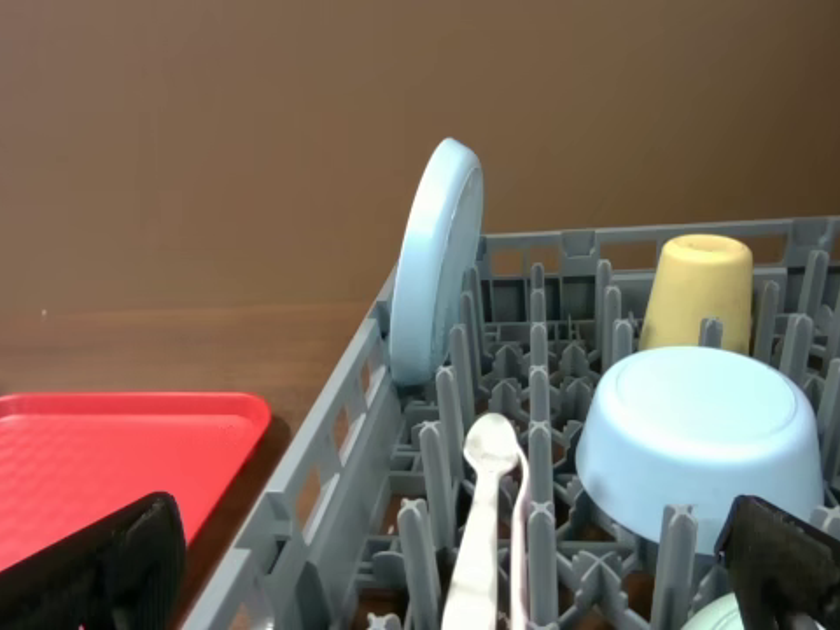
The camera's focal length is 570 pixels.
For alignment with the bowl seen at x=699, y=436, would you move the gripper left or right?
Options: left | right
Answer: right
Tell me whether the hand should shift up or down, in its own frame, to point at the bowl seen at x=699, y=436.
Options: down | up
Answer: down
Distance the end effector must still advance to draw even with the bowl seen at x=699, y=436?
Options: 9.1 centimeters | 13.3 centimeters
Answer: 13.3 centimeters
